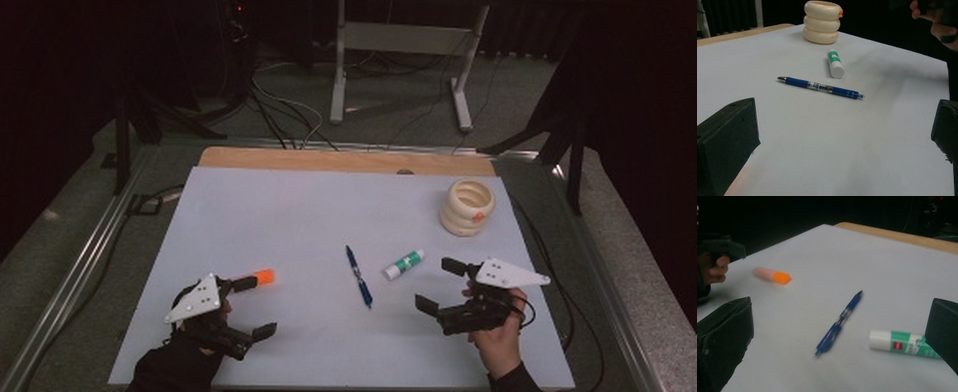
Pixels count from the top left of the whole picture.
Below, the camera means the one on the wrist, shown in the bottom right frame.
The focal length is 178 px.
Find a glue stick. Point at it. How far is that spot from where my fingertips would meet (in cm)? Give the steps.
Where the fingertips would meet: at (834, 304), depth ≈ 11.2 cm
Glue stick: at (903, 344), depth ≈ 20.9 cm
Ahead = object depth - fingertip depth = 20.9 - 11.2 = 9.7 cm
Right of the fingertips ≈ 9.0 cm
Down from the fingertips ≈ 5.4 cm
Total distance = sqrt(ahead^2 + right^2 + down^2) = sqrt(9.7^2 + 9.0^2 + 5.4^2) = 14.3 cm
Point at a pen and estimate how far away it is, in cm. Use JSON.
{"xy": [840, 322], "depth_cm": 27.1}
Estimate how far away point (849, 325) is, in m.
0.272
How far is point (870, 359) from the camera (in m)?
0.223
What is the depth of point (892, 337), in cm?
21.4
